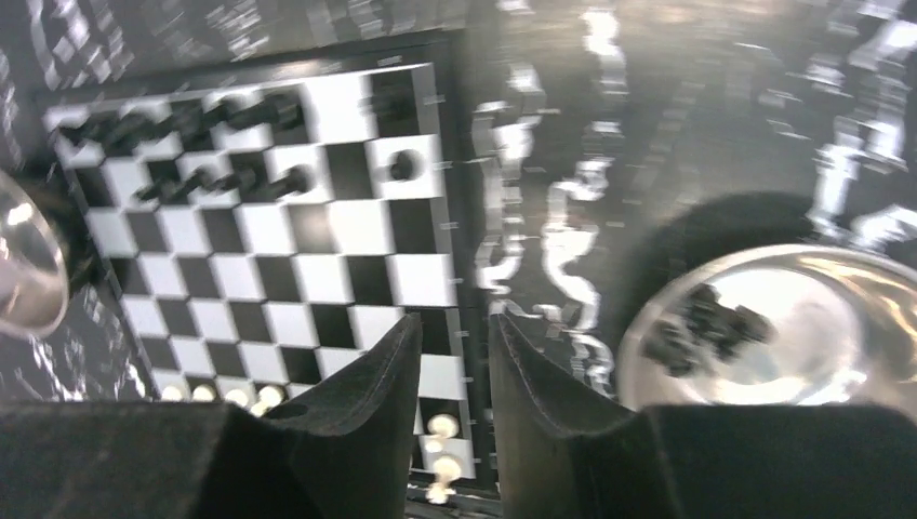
In image coordinates, must the chessboard @ <265, 172> move up or down to reach the steel bowl @ <832, 296>? Answer in JSON.
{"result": "down"}

Looking at this image, is the black pawn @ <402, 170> placed to the right or the left of the steel bowl @ <832, 296>? Answer in JSON.
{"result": "left"}

Is a 30 centimetres forward movement of the gripper going to undershoot the chessboard @ <265, 172> with the fingertips? Answer in JSON.
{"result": false}

Where is the steel bowl @ <832, 296> relative to the chessboard @ <265, 172> in the image, left or right? Answer in JSON.
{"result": "right"}

Which direction in the image, down or up, should the steel bowl @ <832, 296> be moved toward the black pawn? Answer in JSON.
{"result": "up"}

